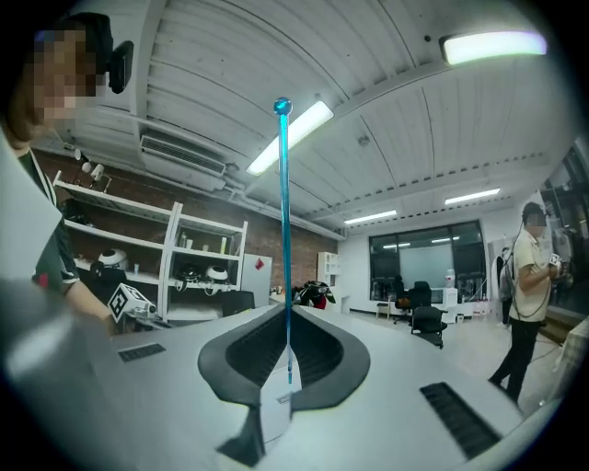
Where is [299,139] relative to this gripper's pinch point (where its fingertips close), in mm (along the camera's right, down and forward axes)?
(80, -983, 1072)

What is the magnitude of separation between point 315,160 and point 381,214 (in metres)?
1.88

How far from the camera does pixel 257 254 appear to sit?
291.8cm

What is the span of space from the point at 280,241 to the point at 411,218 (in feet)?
13.02

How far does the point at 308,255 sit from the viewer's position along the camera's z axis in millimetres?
4012

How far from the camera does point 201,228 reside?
2.11 meters

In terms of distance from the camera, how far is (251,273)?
2117 millimetres

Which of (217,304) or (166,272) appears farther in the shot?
(217,304)

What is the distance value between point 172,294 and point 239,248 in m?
1.34

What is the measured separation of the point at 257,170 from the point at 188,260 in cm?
177.1

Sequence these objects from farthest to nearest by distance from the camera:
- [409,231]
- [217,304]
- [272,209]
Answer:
[409,231], [272,209], [217,304]

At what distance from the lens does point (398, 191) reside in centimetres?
222.2

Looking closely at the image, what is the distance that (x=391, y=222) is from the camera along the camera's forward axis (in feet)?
12.74

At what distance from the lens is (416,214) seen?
3.25 meters

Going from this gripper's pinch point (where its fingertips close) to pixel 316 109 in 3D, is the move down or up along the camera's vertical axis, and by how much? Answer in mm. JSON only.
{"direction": "up", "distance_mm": 1062}

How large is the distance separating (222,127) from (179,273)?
1966 mm

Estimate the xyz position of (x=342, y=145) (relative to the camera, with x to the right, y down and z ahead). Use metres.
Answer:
(0.682, -1.215, 1.618)

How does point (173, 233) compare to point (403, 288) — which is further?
point (403, 288)

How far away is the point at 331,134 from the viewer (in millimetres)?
1471

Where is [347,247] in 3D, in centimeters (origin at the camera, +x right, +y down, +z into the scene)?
(204.0, 42.8, 491.8)

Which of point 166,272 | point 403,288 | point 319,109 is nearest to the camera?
point 319,109

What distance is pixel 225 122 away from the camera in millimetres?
1322

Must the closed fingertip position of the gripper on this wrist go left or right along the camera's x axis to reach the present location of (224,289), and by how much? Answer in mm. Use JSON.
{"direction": "left", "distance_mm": 919}

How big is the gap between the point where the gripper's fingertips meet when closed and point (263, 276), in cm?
228.0

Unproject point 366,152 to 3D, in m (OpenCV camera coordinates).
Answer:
(1.049, -1.182, 1.647)

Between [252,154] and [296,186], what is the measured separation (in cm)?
106.6

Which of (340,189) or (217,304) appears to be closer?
(217,304)
